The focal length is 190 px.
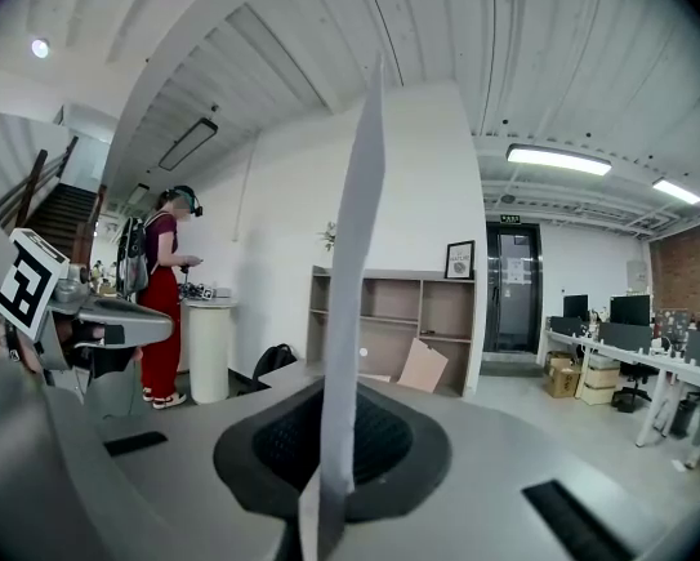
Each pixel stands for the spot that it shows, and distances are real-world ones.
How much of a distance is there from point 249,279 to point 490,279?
4.106 meters

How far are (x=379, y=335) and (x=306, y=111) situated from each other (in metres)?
2.313

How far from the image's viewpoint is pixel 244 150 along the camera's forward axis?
6.468 ft

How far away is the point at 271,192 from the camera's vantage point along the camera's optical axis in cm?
166.8

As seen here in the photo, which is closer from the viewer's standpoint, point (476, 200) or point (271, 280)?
point (476, 200)

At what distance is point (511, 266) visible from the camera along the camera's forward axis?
3315mm

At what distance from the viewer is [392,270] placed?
1199 millimetres

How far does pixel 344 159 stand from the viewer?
55.74 inches

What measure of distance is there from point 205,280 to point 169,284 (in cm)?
116.6

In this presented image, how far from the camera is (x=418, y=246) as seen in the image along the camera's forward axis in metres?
1.157

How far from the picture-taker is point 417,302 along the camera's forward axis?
1136mm

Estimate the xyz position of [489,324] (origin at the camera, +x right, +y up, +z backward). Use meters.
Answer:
(2.714, -0.850, -3.345)

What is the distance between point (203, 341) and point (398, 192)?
5.687 ft

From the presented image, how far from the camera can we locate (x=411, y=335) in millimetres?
1116

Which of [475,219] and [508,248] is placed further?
[508,248]

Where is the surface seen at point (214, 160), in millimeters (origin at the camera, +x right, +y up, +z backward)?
(-2004, 1811, -2249)

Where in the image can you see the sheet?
(356, 294)

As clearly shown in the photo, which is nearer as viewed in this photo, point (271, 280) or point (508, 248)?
point (271, 280)
